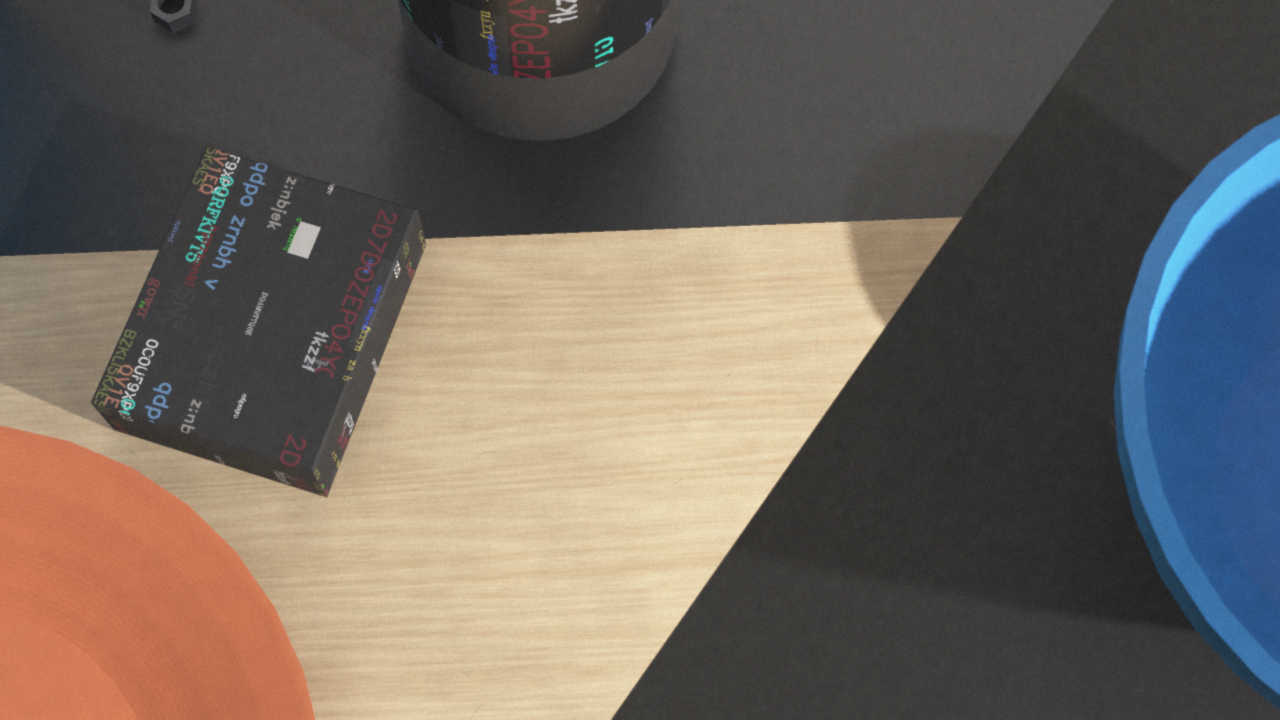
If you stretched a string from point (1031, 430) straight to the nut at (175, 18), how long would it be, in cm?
Around 38.5 centimeters.
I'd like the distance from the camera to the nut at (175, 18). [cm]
Estimated at 55.9 centimeters.
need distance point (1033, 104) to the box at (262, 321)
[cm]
My estimate is 25.2 centimeters.
